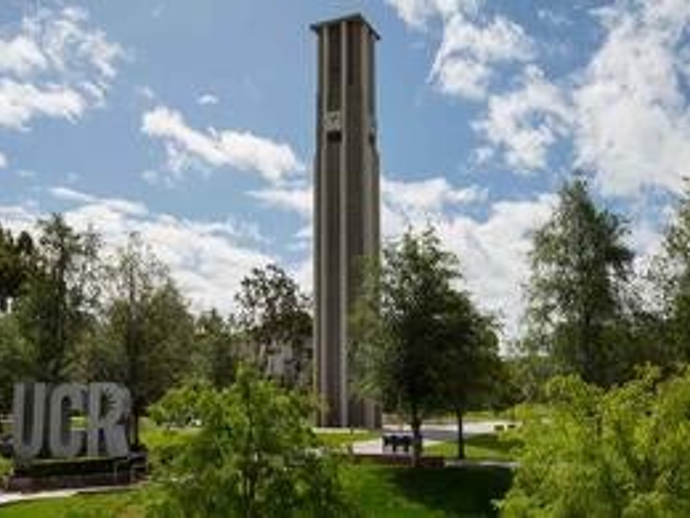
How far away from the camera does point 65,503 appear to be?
25.9 metres

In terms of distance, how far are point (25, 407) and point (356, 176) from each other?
30682mm

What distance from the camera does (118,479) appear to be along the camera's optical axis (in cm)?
3168

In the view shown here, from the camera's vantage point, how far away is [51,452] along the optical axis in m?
32.6

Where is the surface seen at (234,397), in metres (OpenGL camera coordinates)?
(-1.41, -1.77, -12.59)

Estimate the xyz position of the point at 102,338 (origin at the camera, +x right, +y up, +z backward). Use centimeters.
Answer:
(-1112, -365, -4494)

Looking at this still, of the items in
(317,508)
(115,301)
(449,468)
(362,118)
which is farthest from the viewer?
(362,118)

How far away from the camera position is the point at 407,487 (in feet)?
95.8

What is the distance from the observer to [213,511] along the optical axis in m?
12.0

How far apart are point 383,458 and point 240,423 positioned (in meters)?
22.6

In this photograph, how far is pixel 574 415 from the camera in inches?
537

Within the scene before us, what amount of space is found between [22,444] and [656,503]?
2489 centimetres

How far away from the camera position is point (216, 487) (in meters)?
12.0

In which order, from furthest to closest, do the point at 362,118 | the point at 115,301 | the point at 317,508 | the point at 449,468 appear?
the point at 362,118, the point at 115,301, the point at 449,468, the point at 317,508

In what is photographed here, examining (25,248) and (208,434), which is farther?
(25,248)

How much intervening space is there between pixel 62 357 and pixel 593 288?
26470 mm

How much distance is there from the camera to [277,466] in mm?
12239

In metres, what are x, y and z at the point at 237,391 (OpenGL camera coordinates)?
(-1.39, -1.72, -12.68)

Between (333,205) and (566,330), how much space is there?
27.3m

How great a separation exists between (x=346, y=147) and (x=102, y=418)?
96.0 ft

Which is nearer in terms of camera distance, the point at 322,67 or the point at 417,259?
the point at 417,259

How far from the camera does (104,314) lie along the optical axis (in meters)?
46.7

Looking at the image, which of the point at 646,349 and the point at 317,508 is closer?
the point at 317,508
